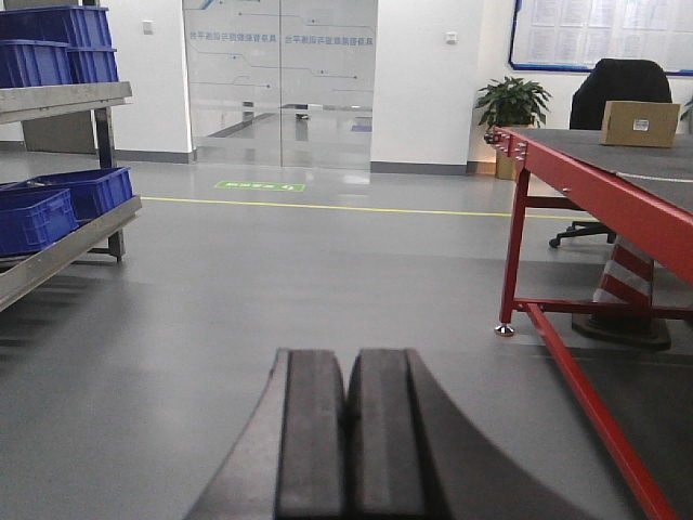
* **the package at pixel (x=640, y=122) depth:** 1868 mm
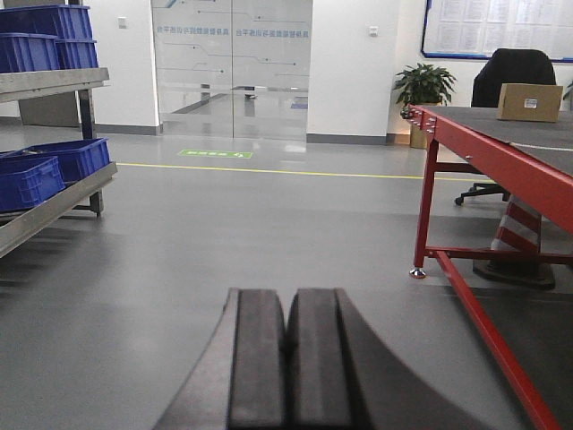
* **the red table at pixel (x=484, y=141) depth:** 1395 mm
